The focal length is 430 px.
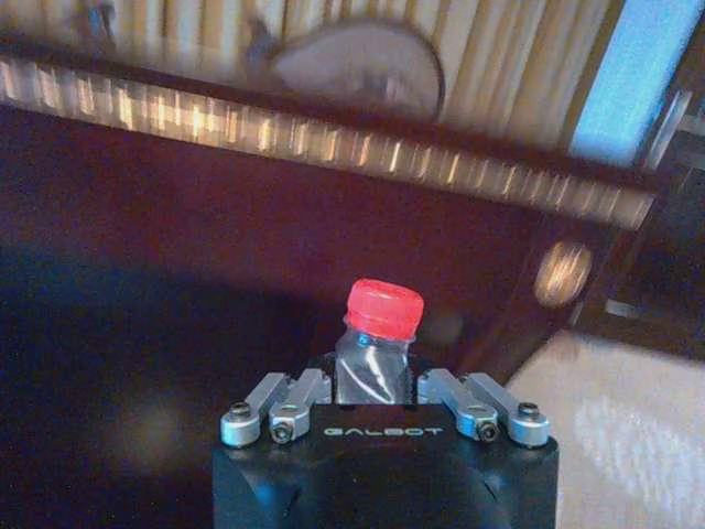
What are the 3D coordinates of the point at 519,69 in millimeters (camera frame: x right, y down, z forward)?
(926, -1072, 2312)

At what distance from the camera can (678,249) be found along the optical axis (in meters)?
1.71

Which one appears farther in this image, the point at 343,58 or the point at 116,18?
the point at 116,18

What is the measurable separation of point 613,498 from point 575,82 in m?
2.15

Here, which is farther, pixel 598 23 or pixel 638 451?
pixel 598 23

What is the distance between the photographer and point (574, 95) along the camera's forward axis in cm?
237.3

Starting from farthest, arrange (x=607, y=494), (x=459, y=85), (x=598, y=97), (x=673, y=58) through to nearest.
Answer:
1. (x=459, y=85)
2. (x=598, y=97)
3. (x=673, y=58)
4. (x=607, y=494)

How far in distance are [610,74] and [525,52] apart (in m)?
0.54

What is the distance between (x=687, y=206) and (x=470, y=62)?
1.27m

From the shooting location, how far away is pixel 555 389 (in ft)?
4.66

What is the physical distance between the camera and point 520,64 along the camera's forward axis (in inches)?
90.71

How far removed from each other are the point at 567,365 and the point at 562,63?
5.601 ft

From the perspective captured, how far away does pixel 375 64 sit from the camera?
1.68m

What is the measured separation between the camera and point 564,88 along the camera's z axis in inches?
93.78

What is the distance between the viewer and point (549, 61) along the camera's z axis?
2.33m

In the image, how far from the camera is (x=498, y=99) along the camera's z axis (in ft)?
7.86

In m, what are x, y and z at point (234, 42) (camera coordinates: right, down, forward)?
(-0.573, -1.137, 2.153)

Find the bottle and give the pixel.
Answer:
(375, 351)
